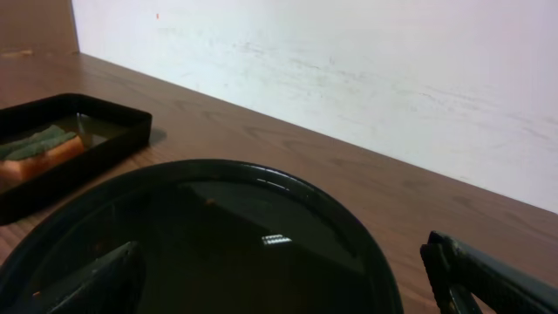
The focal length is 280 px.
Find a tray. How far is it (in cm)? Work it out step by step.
Position in the image: (279, 261)
Opposite edges: (26, 236), (371, 236)
Apparent size = 371 - 26 = 345 px
True size: about 36.0 cm
Depth = focal length * true size / apparent size = 280 * 36.0 / 345 = 29.2 cm
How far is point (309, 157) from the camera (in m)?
0.54
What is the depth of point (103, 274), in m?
0.08
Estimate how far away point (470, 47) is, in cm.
47.5
